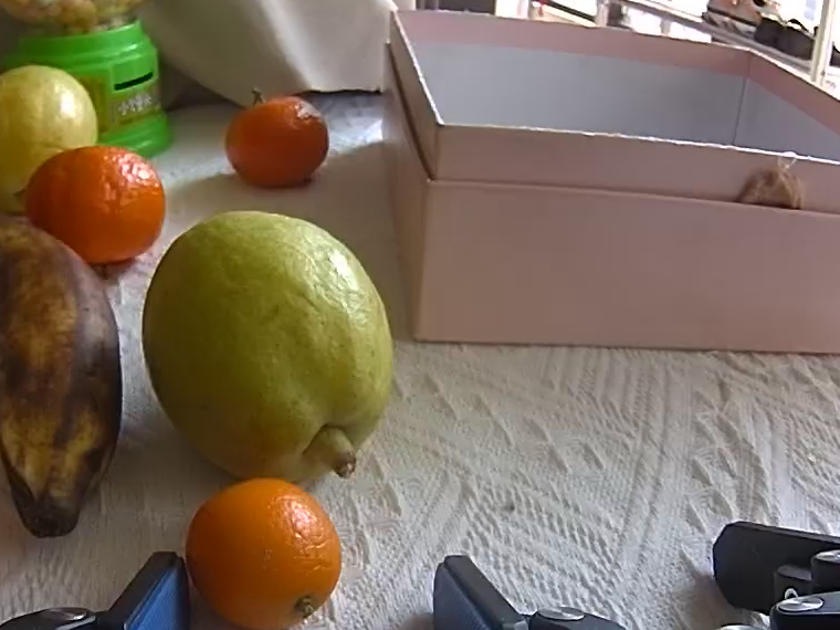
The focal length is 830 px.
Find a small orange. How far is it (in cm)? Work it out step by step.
Position in the image: (265, 556)
Endpoints: (211, 499), (316, 611)
Apparent span = √((316 - 211)² + (611 - 499)²) = 154 px
True span ≈ 2.9 cm
Distance = focal length · true span / apparent span = 830 · 2.9 / 154 = 15.6 cm
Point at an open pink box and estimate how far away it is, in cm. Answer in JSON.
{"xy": [669, 250], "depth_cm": 22.6}
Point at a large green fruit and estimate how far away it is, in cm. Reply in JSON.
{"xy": [268, 344], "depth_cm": 16.9}
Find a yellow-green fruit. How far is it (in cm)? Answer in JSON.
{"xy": [28, 130], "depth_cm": 30.7}
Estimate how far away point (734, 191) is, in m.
0.216
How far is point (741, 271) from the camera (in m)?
0.228
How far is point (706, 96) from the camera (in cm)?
37.7
